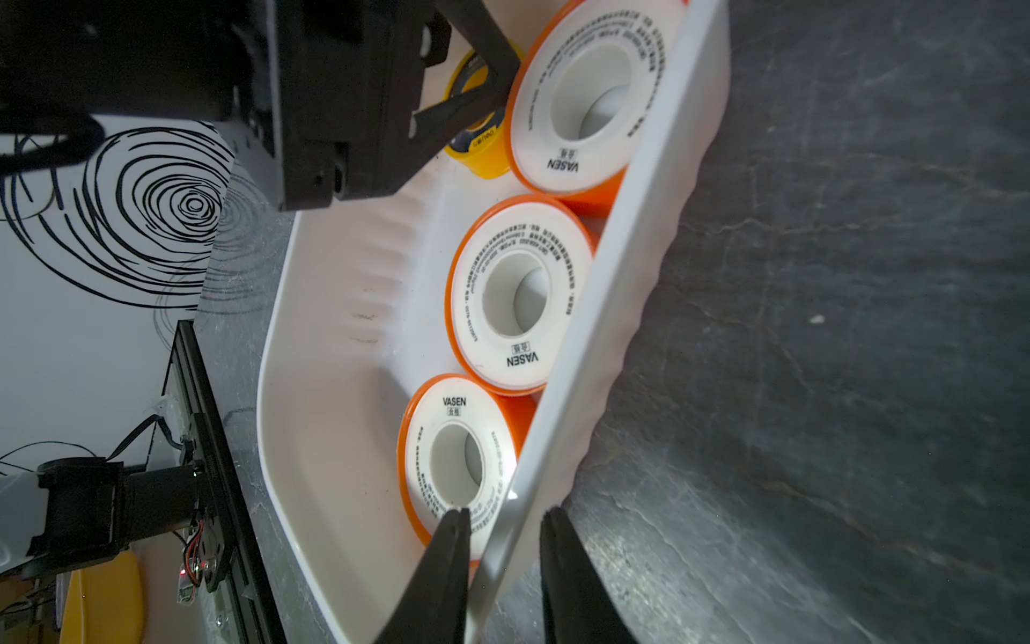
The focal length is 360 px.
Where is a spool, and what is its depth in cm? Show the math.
Position in the image: (523, 258)
Opposite edges: (476, 381), (547, 197)
Size in pixels = sqrt((547 - 476)**2 + (381 - 197)**2) = 197 px
True size ~ 7.1 cm
Distance = focal length * true size / size in pixels = 360 * 7.1 / 197 = 13.0 cm
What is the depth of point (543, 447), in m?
0.082
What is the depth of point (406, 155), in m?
0.118
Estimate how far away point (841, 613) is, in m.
0.095
